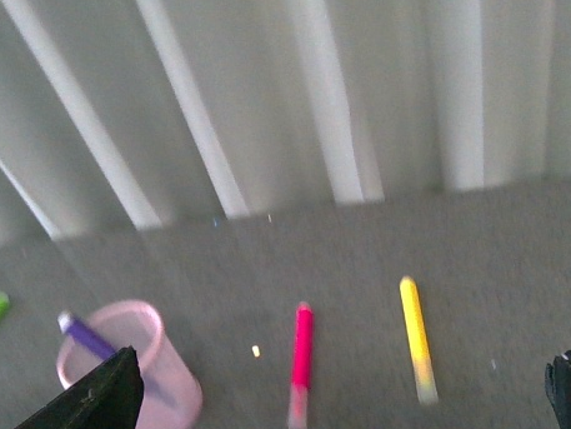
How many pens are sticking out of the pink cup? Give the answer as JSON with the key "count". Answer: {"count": 1}
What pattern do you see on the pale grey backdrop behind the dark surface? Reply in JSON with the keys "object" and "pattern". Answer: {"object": "pale grey backdrop", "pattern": "long light and dark bands, like folds or ridges"}
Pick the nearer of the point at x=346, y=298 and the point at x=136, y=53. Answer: the point at x=346, y=298
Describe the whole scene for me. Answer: A pink cup and some colourful pens are on a dark grey surface, with a pale grey backdrop behind them. A pink pen and a yellow pen lie on the surface to the right of the cup. Parts of a black gripper show at the lower edges of the view.
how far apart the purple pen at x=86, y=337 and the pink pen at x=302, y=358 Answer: 18.5 centimeters
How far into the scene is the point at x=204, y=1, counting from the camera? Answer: 52.6 centimeters
